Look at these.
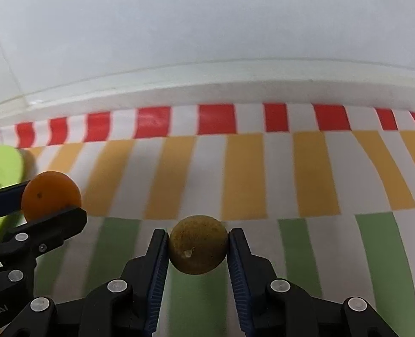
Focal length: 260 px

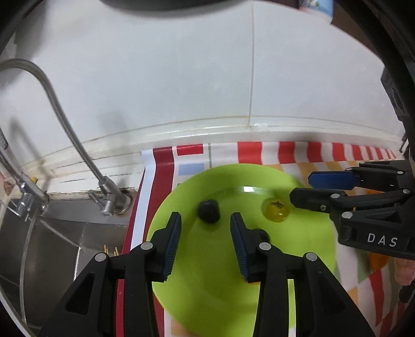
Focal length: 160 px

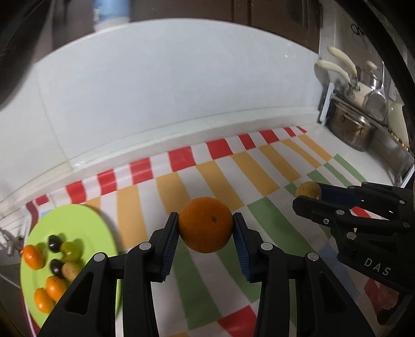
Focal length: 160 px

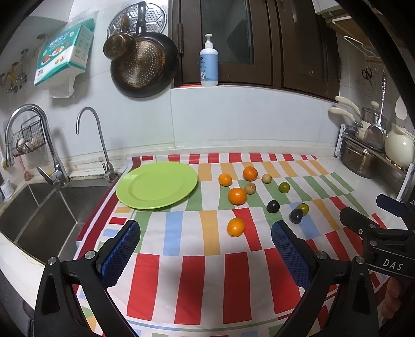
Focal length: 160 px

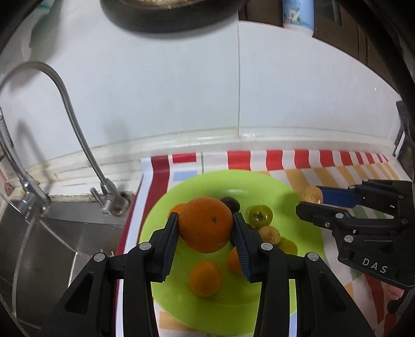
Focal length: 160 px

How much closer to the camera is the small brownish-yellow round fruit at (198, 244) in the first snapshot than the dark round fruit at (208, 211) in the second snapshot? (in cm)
6.5 cm
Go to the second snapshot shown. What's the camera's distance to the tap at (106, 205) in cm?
18.6 cm
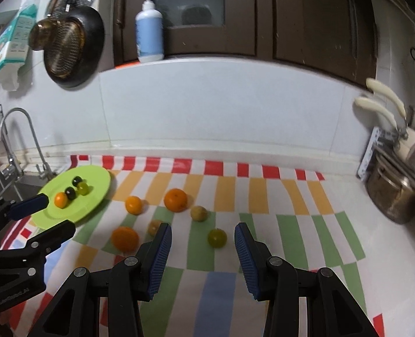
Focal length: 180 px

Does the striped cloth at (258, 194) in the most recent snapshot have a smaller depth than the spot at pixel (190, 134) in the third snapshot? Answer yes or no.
no
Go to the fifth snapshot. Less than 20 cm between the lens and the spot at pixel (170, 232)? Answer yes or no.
yes
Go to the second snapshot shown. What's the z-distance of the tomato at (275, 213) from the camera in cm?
16.0 cm
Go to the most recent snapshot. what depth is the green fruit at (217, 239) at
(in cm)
23.5 cm
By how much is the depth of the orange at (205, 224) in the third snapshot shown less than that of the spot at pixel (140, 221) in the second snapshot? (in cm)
10.5 cm
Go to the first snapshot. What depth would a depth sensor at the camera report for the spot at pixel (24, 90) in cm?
30.0 cm
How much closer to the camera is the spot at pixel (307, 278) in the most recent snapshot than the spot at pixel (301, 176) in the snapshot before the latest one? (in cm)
18.8 cm
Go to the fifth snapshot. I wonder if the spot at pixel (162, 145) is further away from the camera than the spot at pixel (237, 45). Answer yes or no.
yes
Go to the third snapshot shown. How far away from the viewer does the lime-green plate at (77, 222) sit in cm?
17.0 cm
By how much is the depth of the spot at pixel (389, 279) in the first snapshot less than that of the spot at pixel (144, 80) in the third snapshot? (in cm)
4.6 cm
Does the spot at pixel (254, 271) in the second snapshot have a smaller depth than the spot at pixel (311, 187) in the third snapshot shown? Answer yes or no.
yes
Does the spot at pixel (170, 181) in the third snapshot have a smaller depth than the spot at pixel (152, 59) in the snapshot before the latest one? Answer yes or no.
no
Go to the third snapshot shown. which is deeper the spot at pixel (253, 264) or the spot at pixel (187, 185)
the spot at pixel (187, 185)
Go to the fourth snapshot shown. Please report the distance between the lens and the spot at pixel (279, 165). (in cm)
50.0 cm
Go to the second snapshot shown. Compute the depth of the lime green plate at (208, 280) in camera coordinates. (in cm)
14.0 cm
